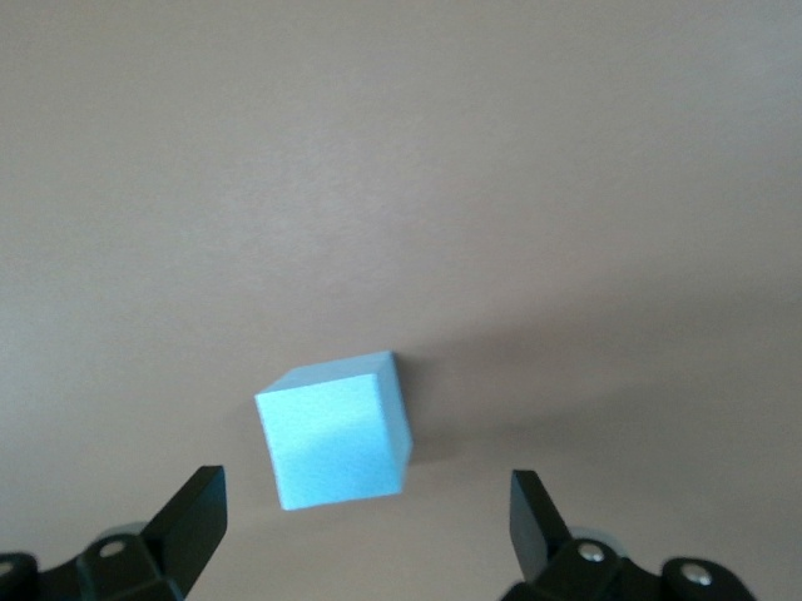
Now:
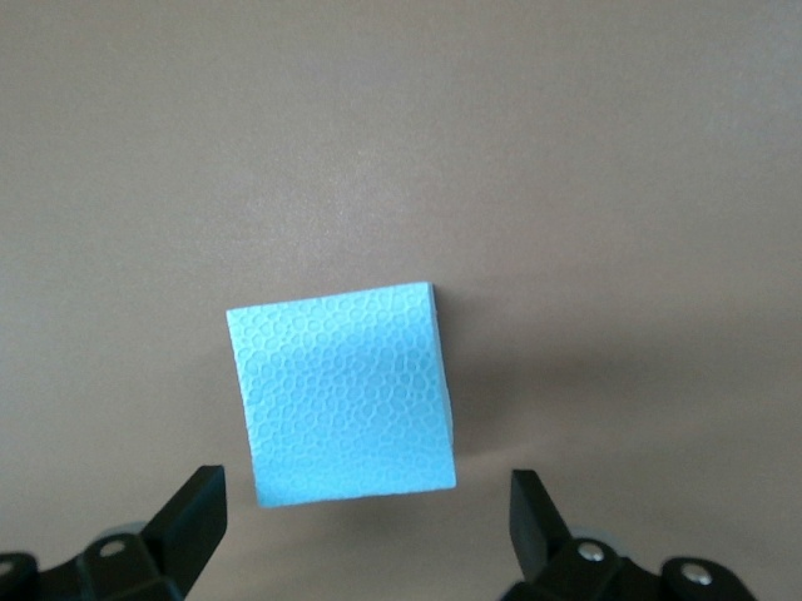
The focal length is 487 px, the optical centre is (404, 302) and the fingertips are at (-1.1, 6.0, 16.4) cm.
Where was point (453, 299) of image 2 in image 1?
[408, 360]
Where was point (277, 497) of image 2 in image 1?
[294, 506]
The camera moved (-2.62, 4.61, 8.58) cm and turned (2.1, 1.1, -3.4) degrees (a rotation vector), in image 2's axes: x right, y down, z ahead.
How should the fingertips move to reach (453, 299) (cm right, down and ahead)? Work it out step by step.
Match in image 1: (408, 360)
Lens distortion: small
With the camera's turn undone = (408, 360) rotated by (-2.1, -1.1, 3.4) degrees = (395, 378)
Parallax in y = 378 − 299 = 79 px
Pixels from centre = 378 − 302 = 76 px
Depth = (focal length × move down − pixels from centre × move ahead) / parallax = (487 × 4.61 − 76 × 8.58) / 79 = (2245.07 − 652.08) / 79 = 1592.99 / 79 = 20.2 cm
Right of the camera = (x − centre x) × depth / focal length = (453 − 404) × 20.2 / 487 = 2.0 cm
Down from the camera = (y − centre y) × depth / focal length = (299 − 302) × 20.2 / 487 = -0.1 cm
From the fingertips = (right, down, depth) − fingertips = (2.0, -0.1, 20.2) − (-1.1, 6.0, 16.4) = (3.1, -6.1, 3.8) cm
Between the fingers? no
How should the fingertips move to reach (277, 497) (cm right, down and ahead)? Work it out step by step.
Match in image 1: (294, 506)
Lens distortion: small
With the camera's turn undone = (294, 506) rotated by (-2.1, -1.1, 3.4) degrees = (270, 521)
Parallax in y = 521 − 497 = 24 px
Pixels from centre = 521 − 302 = 219 px
Depth = (focal length × move down − pixels from centre × move ahead) / parallax = (487 × 4.61 − 219 × 8.58) / 24 = (2245.07 − 1879.02) / 24 = 366.05 / 24 = 15.3 cm
Right of the camera = (x − centre x) × depth / focal length = (277 − 404) × 15.3 / 487 = -4.0 cm
Down from the camera = (y − centre y) × depth / focal length = (497 − 302) × 15.3 / 487 = 6.1 cm
From the fingertips = (right, down, depth) − fingertips = (-4.0, 6.1, 15.3) − (-1.1, 6.0, 16.4) = (-2.9, 0.1, -1.1) cm
Between the fingers? maybe
